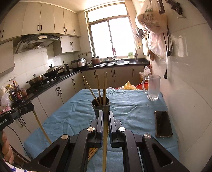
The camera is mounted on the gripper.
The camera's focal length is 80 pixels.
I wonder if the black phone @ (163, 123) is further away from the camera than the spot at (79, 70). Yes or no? No
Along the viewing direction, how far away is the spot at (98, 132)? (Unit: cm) 7.1 cm
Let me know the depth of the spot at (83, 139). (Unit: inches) 2.3 in
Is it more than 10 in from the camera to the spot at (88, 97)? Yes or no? Yes
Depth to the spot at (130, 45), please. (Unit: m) 1.867 m
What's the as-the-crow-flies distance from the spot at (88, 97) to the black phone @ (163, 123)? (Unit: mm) 538 mm
